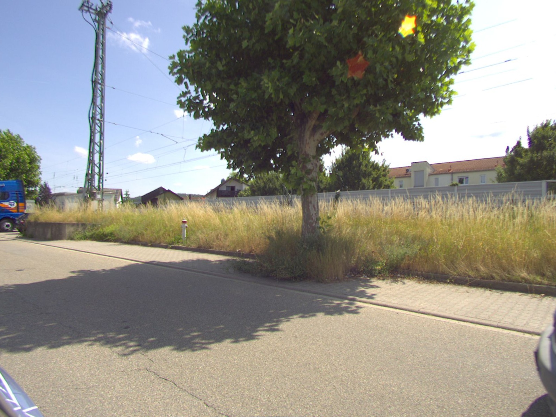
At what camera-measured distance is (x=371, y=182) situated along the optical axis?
3344 cm

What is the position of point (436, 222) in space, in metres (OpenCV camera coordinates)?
(4.02, 0.35, 8.81)

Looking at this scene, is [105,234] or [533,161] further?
[533,161]

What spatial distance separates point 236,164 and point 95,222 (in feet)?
43.9

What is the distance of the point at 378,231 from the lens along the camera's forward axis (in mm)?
9658

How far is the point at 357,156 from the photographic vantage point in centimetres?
1008

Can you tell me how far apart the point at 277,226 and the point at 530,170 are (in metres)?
20.7

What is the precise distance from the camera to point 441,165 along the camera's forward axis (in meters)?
53.6

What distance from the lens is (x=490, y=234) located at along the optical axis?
761 centimetres

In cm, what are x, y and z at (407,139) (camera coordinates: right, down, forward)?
(321, -168, 863)

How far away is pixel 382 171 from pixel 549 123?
12941 millimetres

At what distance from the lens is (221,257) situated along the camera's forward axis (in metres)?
11.9

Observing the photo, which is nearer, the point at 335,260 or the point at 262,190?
the point at 335,260

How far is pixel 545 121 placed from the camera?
25.2 meters

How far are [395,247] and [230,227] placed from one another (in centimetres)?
795

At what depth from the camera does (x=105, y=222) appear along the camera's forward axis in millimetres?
19729

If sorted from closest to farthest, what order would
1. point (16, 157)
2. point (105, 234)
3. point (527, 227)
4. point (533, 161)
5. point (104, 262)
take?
point (527, 227) → point (104, 262) → point (105, 234) → point (533, 161) → point (16, 157)

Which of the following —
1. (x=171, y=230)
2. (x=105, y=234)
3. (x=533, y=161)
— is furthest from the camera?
(x=533, y=161)

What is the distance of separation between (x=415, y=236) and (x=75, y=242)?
54.8 feet

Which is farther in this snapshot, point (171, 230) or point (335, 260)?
point (171, 230)

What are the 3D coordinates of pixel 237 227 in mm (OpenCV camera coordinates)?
(-1562, 713, 13423)

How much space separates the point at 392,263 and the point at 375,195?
21.8 metres

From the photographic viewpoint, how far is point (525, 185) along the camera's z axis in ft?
72.6
